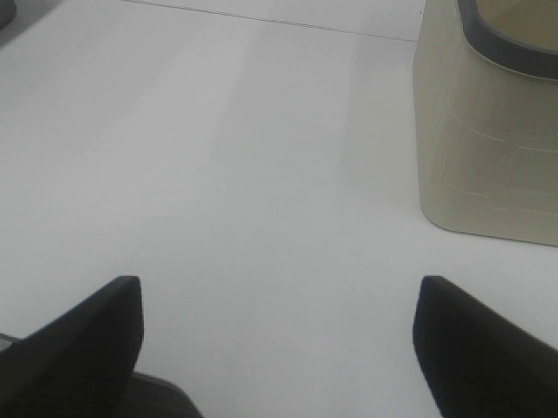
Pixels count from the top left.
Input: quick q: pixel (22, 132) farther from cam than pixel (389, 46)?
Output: no
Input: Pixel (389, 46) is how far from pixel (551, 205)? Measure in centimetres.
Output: ~34.5 centimeters
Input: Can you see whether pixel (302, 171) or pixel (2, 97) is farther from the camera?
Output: Pixel (2, 97) is the more distant one.
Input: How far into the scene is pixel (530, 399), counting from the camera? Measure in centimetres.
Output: The depth is 7.2 centimeters.
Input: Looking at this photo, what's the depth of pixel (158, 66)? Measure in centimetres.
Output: Looks like 58.9 centimeters.
